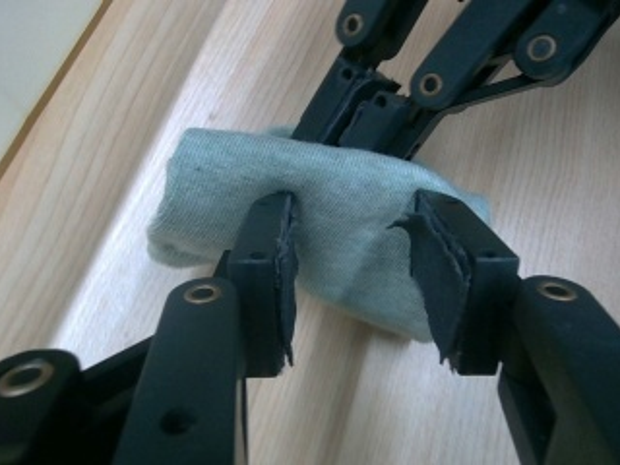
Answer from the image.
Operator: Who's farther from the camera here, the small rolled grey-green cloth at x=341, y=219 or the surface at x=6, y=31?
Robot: surface at x=6, y=31
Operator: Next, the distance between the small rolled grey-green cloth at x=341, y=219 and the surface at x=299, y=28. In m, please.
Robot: 0.113
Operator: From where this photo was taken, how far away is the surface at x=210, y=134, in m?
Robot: 0.084
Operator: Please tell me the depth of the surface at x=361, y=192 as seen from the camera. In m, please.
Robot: 0.086
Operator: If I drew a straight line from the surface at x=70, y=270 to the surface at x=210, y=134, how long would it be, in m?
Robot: 0.082
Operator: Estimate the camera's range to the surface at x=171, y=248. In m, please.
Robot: 0.093
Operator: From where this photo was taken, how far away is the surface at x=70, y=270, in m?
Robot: 0.135
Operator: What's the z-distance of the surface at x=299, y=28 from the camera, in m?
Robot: 0.168
